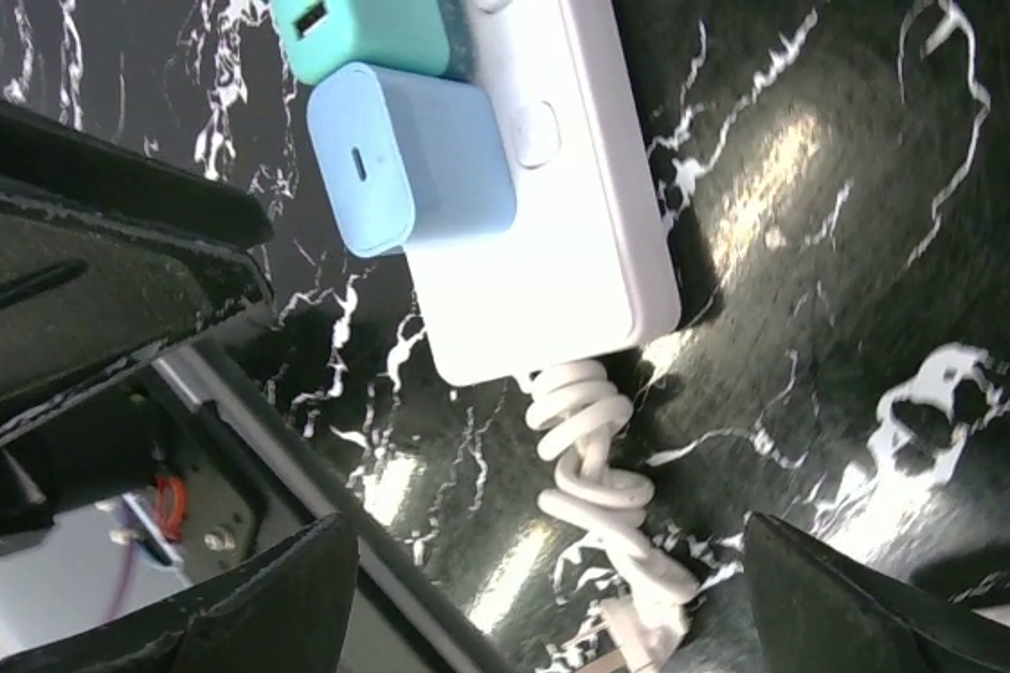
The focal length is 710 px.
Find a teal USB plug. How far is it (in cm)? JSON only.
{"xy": [326, 35], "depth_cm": 16.2}
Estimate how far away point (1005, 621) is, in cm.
17.8
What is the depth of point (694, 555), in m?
0.230
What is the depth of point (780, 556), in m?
0.126
